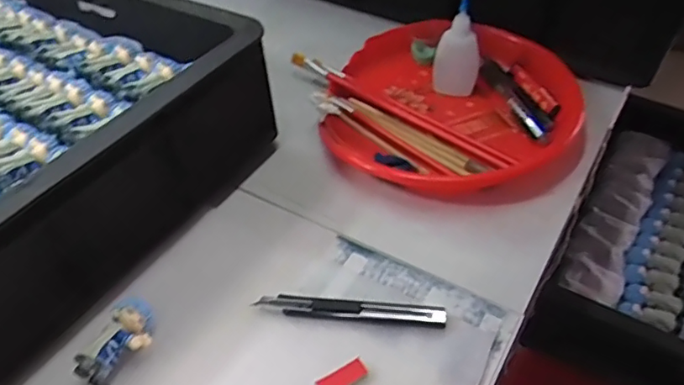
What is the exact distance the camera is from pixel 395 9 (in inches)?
26.96

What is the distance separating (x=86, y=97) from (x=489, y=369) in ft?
1.281

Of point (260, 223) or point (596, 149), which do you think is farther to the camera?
point (596, 149)

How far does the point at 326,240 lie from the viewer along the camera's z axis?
46.6 centimetres

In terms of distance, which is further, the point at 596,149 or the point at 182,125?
the point at 596,149

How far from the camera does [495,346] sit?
396 mm

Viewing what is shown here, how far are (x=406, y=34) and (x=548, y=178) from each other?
22.6 cm

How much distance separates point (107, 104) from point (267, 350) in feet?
0.823

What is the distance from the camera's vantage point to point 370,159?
50.3cm

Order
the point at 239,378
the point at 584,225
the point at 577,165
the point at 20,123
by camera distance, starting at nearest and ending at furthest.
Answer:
the point at 239,378
the point at 20,123
the point at 577,165
the point at 584,225

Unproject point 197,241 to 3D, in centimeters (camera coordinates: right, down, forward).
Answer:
(-11.6, 4.0, 45.6)

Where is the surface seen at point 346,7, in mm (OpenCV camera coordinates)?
(6, -235, 718)

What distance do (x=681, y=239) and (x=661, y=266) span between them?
0.184 ft

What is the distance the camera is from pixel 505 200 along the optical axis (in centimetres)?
48.8

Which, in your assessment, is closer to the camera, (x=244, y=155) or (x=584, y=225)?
(x=244, y=155)

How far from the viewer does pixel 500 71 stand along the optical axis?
2.008 feet

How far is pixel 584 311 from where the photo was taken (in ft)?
1.883

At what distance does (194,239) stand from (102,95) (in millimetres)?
152

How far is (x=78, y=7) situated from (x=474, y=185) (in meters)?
0.430

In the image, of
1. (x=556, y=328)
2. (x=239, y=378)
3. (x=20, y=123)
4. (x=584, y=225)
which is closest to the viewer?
(x=239, y=378)

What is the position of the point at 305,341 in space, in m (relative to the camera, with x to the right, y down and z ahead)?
(-0.025, 0.103, 0.393)

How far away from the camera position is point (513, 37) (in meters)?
0.603

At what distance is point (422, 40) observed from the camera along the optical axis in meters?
0.611
